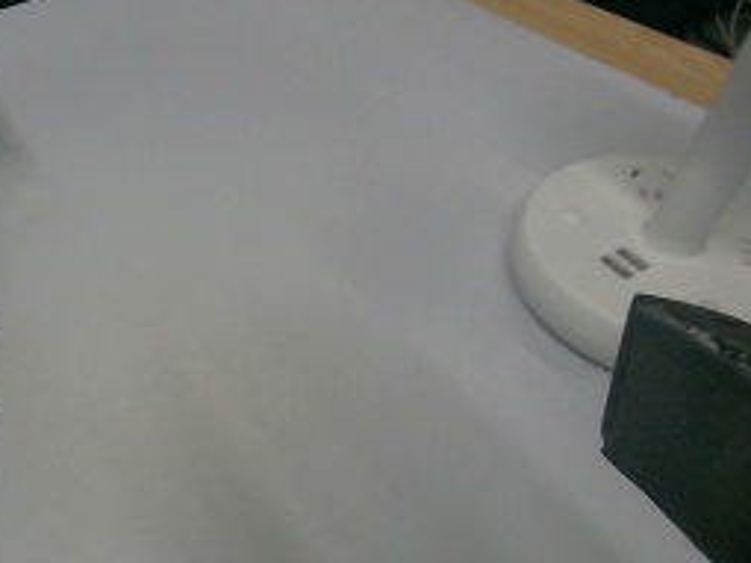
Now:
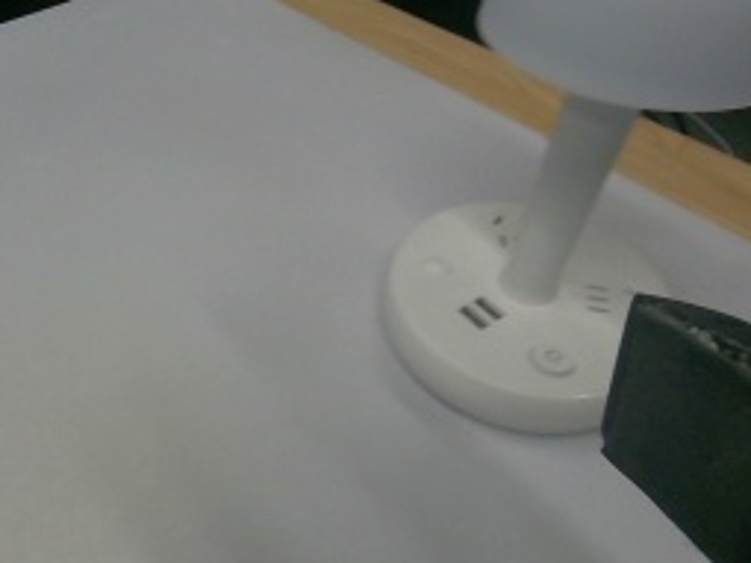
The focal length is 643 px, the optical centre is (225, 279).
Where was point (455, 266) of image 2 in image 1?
[592, 217]
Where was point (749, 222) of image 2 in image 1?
out of view
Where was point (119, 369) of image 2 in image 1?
[239, 312]
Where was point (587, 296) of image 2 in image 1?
[741, 249]
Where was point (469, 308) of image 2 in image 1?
[611, 258]
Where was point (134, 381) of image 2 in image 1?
[254, 324]
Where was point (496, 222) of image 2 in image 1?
[633, 175]
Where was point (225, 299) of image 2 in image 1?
[342, 248]
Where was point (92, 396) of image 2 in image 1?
[214, 336]
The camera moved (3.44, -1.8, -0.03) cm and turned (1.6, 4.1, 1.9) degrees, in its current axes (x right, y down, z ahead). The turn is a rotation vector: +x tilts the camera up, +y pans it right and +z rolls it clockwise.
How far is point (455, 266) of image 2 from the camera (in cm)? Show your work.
In image 1: (592, 217)
Lens distortion: small
Without the rotation = (592, 217) rotated by (-1.6, -4.1, -1.9) degrees = (531, 226)
Parallax in x = 531 − 455 = 76 px
Pixels from centre = 531 − 225 = 306 px
Depth = (focal length × move right − pixels from centre × move ahead) ÷ parallax = (643 × 3.44 − 306 × (-0.03)) ÷ 76 = (2211.92 − (-9.18)) ÷ 76 = 2221.1 ÷ 76 = 29.2 cm
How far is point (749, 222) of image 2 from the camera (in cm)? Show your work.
In image 1: out of view, so can't triangulate
Depth ≈ 36.5 cm
